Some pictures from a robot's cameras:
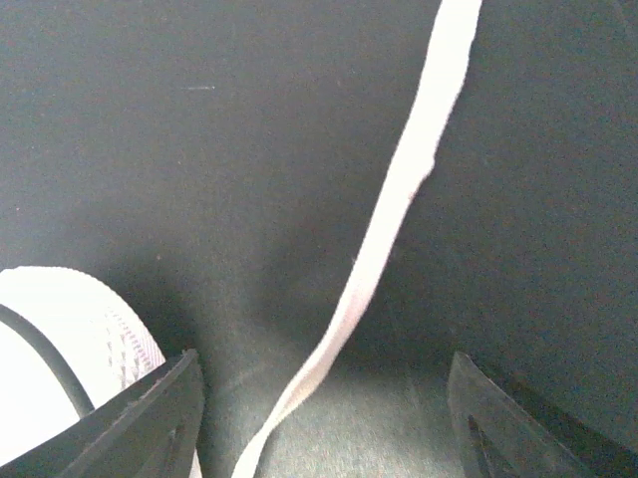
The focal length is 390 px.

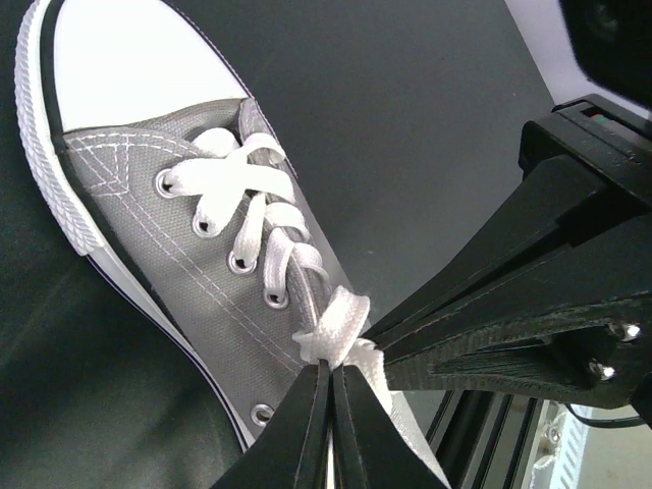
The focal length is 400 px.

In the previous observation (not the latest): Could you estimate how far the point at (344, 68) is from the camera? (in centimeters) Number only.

11.0

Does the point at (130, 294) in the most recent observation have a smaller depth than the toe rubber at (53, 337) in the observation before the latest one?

no

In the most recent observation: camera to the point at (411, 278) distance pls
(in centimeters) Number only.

25.5

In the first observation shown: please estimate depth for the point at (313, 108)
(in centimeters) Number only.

11.2

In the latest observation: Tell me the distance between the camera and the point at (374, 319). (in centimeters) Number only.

22.7

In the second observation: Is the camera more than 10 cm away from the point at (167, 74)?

yes

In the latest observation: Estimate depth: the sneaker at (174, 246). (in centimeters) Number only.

12.2

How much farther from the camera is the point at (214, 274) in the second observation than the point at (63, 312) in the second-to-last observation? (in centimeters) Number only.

2.9

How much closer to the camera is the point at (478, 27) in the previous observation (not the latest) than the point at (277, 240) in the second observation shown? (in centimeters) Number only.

2.8

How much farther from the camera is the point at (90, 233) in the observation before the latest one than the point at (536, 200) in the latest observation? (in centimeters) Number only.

3.1

